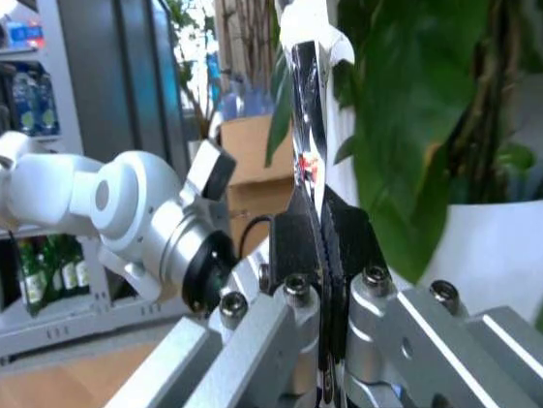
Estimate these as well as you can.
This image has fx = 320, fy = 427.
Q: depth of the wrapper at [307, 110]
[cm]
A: Somewhere near 12.8 centimeters.
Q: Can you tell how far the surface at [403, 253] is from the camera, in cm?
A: The camera is 40.0 centimeters from the surface at [403, 253].
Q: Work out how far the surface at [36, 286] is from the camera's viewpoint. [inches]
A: It's about 51.3 inches away.
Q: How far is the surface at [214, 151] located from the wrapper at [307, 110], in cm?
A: Roughly 21.8 centimeters in a straight line.
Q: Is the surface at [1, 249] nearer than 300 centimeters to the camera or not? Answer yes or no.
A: Yes.
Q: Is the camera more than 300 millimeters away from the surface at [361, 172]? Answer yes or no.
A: Yes.
